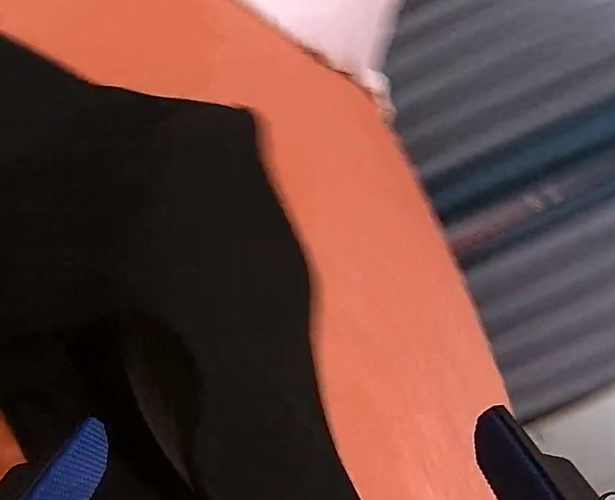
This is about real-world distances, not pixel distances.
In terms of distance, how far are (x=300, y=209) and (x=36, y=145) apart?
0.312 m

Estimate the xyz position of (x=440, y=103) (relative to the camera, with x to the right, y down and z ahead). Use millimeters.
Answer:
(658, -729, 2110)

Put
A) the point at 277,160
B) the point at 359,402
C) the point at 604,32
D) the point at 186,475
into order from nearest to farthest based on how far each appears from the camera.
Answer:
the point at 186,475, the point at 359,402, the point at 277,160, the point at 604,32

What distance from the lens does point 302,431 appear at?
27.5 cm

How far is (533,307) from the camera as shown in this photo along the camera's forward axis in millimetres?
1944

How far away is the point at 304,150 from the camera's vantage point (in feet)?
1.891

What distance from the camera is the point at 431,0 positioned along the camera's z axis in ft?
6.876

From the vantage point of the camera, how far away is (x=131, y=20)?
0.347 meters

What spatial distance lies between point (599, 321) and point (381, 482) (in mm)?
1963

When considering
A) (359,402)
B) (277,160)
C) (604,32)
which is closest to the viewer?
(359,402)

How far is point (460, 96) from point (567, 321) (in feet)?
3.892

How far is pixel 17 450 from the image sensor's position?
0.128 m

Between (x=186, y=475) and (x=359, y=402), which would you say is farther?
(x=359, y=402)

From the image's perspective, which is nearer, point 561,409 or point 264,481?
point 264,481

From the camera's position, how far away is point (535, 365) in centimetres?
194.0

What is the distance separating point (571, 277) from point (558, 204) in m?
0.341

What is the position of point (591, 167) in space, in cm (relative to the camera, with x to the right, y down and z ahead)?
(131.5, -40.4, 179.4)

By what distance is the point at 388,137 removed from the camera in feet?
4.436

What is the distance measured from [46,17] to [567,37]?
2.295m

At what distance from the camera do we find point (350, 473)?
1.022ft

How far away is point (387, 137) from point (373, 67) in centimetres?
22.3

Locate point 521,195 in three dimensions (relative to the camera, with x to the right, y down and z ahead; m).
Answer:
(1.000, -0.266, 1.957)

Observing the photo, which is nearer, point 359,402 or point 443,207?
point 359,402
